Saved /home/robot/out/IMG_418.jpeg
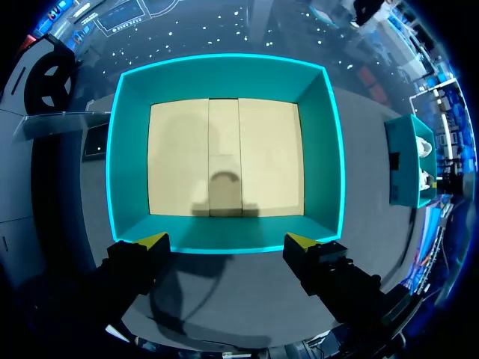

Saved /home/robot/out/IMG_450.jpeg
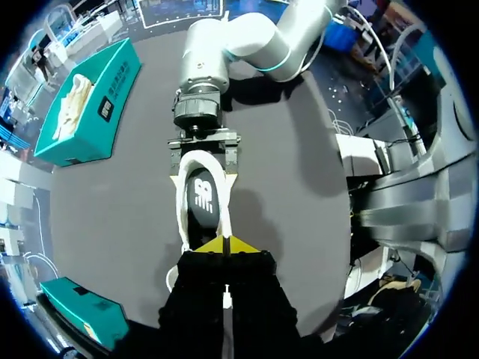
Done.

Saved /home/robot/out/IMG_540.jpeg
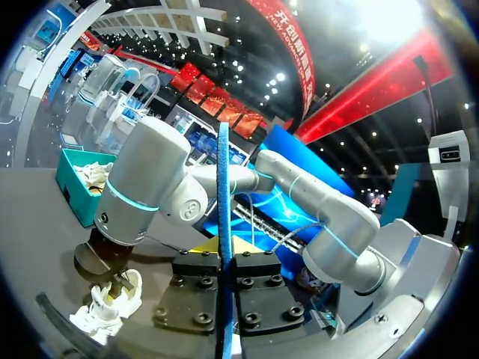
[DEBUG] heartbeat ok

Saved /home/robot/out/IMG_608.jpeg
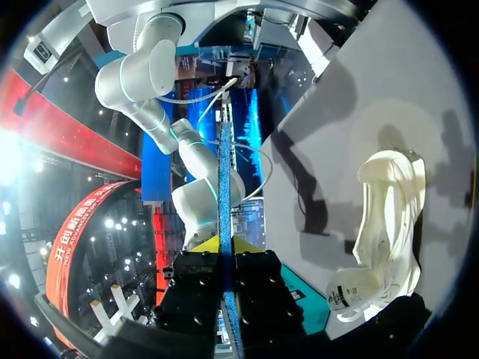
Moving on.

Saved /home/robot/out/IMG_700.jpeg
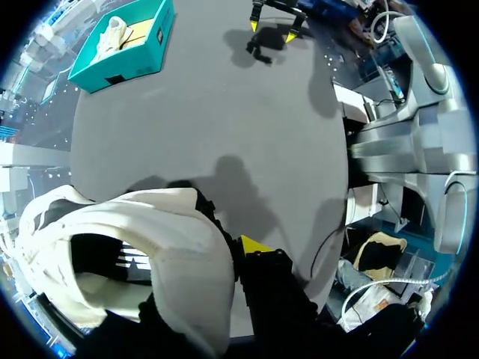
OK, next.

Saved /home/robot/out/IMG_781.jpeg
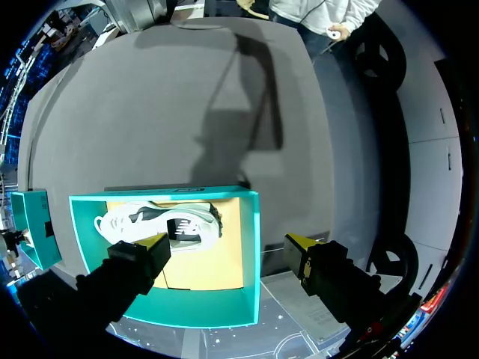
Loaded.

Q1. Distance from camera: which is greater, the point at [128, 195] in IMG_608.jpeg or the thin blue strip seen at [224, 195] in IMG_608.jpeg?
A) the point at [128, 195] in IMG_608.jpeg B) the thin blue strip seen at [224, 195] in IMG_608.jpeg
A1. A) the point at [128, 195] in IMG_608.jpeg

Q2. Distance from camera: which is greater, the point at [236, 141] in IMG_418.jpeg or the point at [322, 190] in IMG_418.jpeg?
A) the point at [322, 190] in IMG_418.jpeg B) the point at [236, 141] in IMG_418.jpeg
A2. B) the point at [236, 141] in IMG_418.jpeg

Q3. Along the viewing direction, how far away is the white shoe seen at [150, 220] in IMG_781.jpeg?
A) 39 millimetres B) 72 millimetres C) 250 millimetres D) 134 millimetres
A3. C) 250 millimetres

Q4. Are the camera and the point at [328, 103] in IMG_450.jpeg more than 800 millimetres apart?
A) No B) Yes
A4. B) Yes

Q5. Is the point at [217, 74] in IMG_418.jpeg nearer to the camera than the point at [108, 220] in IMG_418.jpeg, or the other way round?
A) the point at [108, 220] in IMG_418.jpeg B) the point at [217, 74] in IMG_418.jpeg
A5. B) the point at [217, 74] in IMG_418.jpeg

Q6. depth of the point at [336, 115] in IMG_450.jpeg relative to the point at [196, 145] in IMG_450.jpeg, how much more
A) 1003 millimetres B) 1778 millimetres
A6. A) 1003 millimetres

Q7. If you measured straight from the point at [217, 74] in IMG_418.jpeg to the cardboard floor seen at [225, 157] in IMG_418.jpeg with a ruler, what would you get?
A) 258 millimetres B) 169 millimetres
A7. B) 169 millimetres

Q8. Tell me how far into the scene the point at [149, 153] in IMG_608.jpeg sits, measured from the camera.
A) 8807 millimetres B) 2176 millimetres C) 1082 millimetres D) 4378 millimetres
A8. B) 2176 millimetres

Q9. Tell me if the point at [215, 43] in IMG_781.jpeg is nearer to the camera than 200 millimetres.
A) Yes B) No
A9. B) No

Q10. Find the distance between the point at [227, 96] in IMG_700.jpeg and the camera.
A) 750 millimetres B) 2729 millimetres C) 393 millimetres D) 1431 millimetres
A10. C) 393 millimetres

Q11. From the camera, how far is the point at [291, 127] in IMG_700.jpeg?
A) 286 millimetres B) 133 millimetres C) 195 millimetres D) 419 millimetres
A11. D) 419 millimetres

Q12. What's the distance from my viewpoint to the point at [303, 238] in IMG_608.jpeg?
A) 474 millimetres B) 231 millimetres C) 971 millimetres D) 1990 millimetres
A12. A) 474 millimetres

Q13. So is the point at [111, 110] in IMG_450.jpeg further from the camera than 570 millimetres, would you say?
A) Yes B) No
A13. B) No

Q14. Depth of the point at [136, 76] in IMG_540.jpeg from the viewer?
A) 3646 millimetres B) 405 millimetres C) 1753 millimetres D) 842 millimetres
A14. A) 3646 millimetres

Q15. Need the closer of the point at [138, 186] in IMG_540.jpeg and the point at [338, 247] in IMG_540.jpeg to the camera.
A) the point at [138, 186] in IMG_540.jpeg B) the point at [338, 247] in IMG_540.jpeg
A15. A) the point at [138, 186] in IMG_540.jpeg

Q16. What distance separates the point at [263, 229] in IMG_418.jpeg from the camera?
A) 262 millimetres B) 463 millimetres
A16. A) 262 millimetres

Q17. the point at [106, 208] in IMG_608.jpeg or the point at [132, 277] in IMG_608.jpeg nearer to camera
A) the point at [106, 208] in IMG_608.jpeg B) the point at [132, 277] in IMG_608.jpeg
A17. A) the point at [106, 208] in IMG_608.jpeg

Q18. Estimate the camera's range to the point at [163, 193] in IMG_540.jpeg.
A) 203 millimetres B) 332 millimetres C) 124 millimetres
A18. A) 203 millimetres

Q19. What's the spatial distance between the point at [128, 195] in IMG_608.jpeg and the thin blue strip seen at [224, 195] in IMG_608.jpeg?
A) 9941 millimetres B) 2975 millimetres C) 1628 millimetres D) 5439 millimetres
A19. D) 5439 millimetres

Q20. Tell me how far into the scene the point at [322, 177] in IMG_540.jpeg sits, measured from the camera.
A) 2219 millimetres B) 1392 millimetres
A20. A) 2219 millimetres

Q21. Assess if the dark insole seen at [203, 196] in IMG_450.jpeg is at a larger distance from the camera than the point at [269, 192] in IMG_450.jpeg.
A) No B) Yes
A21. A) No

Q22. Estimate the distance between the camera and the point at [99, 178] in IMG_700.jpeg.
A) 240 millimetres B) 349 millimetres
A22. B) 349 millimetres

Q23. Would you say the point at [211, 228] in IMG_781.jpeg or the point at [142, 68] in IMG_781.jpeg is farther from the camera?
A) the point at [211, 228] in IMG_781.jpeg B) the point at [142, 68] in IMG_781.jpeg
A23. B) the point at [142, 68] in IMG_781.jpeg

